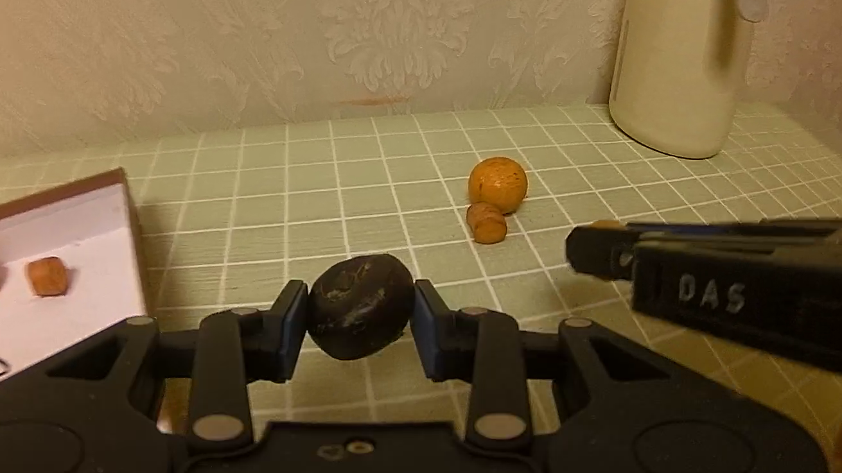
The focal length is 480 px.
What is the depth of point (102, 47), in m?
0.381
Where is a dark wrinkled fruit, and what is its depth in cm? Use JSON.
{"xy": [363, 299], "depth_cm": 13.4}
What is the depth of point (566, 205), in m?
0.314
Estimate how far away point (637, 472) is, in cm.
4.5
